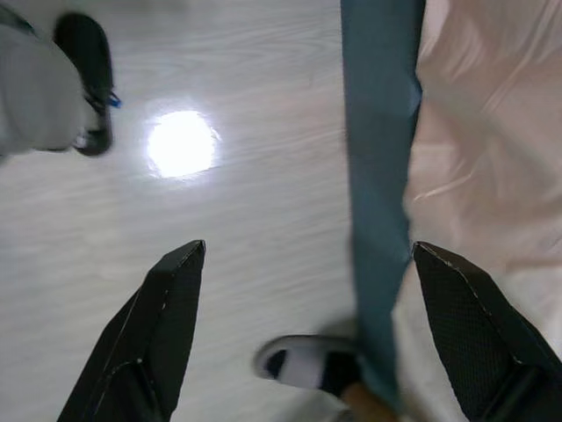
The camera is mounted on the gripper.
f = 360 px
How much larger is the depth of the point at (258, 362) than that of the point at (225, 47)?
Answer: Depth difference is 222 millimetres.
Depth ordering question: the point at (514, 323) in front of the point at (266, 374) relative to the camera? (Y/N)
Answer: Y
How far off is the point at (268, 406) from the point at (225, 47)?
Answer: I get 801 millimetres.
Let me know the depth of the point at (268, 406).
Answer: Approximately 867 millimetres.
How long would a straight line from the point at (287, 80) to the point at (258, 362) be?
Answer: Just about 600 millimetres.
